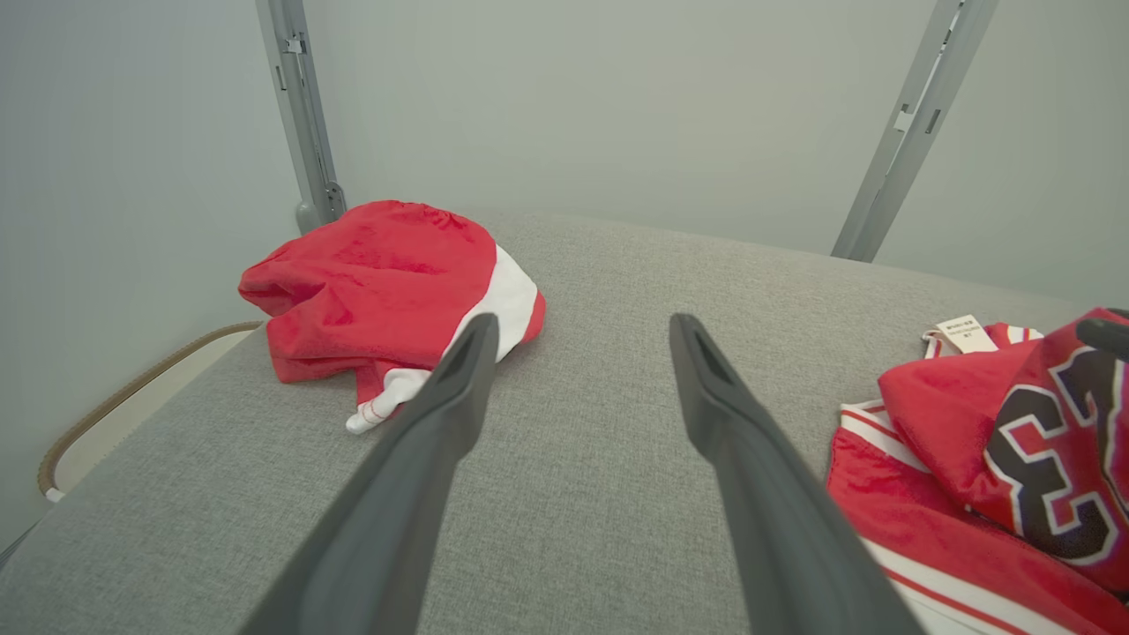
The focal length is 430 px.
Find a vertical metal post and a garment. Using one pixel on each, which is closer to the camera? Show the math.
Vertical metal post: pixel (319, 210), depth ≈ 78.3 cm
Garment: pixel (370, 289), depth ≈ 26.6 cm
Comparison: 26.6 < 78.3
Closer: garment
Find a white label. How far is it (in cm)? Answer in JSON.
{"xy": [962, 332], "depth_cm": 28.7}
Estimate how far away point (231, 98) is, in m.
0.57
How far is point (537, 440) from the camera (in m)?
0.23
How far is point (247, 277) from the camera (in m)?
0.28
